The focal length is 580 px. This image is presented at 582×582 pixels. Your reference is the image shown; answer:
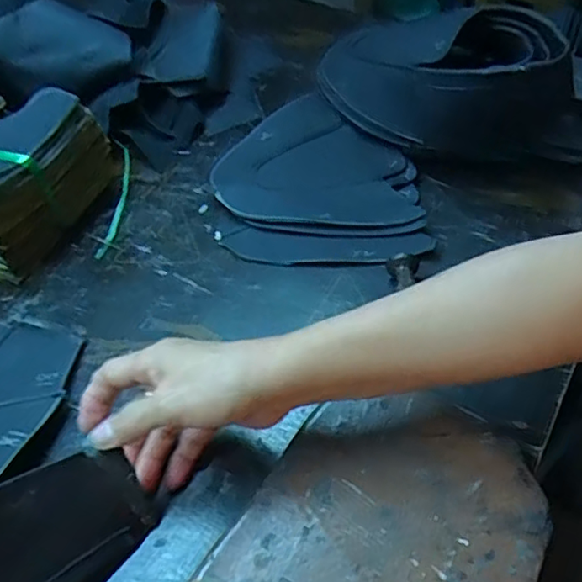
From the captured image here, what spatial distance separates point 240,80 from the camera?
0.73 metres

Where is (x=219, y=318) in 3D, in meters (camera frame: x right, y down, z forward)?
(-0.057, 0.023, 0.495)

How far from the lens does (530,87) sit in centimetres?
49.4

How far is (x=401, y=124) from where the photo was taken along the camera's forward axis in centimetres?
57.5

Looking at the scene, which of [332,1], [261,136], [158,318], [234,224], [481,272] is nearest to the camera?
[481,272]

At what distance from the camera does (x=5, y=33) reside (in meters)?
0.61

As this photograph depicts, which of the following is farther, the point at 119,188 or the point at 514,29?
the point at 119,188

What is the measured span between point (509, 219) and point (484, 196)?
0.04m

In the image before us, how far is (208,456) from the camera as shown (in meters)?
0.41

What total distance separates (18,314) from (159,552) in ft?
0.81

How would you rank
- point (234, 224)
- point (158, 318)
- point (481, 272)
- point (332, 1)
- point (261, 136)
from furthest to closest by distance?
point (332, 1) → point (261, 136) → point (234, 224) → point (158, 318) → point (481, 272)

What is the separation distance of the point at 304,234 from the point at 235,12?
54.0 cm

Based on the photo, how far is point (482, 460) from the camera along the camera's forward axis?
36.6cm

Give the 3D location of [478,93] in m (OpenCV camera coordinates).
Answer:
(0.171, -0.179, 0.506)

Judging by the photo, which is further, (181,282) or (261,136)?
(261,136)

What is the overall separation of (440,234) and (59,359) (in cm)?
34.0

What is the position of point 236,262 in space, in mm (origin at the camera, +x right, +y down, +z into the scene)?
(-46, -26, 537)

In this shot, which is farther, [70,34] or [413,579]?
[70,34]

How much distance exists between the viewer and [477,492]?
353mm

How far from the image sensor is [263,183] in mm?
578

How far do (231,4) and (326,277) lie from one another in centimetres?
60.5

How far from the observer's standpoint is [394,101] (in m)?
0.57

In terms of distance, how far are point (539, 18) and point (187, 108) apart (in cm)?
38.9
